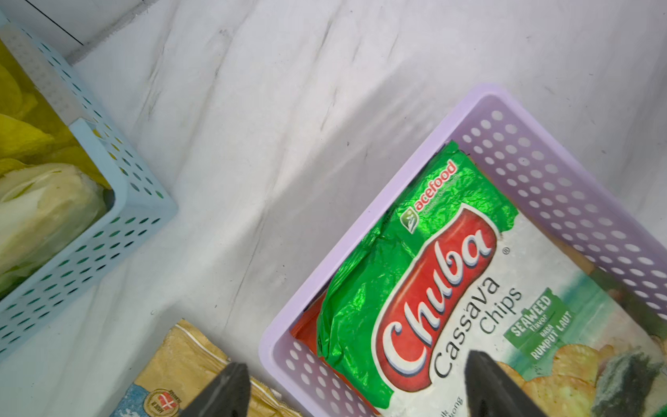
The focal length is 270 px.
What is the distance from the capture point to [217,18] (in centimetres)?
26.9

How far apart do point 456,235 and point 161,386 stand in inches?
10.72

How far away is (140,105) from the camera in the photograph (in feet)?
0.867

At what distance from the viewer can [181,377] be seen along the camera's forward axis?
226 mm

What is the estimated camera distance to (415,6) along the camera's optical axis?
10.85 inches

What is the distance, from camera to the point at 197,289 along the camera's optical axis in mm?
253

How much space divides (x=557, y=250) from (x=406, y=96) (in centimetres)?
18.2

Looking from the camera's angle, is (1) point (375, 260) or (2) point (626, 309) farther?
(2) point (626, 309)

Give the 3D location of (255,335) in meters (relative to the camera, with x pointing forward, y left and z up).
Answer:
(0.251, 0.073, -0.113)

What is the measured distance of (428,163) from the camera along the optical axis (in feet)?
0.669

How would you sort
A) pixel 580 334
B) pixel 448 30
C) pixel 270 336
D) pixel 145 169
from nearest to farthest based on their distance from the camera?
pixel 270 336, pixel 580 334, pixel 145 169, pixel 448 30

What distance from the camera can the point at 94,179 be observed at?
0.231 metres

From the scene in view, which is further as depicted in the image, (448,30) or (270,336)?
(448,30)

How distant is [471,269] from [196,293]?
242 mm

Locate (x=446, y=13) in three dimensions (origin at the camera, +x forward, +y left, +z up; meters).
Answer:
(0.276, -0.115, 0.185)

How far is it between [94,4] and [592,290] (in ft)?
1.574

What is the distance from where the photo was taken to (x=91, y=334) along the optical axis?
0.817 ft

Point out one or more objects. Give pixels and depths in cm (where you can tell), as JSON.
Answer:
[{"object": "blue basket", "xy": [70, 248], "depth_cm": 18.0}, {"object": "cabbage", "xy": [16, 227]}, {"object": "Chuba bag", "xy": [443, 302], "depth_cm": 19.3}]
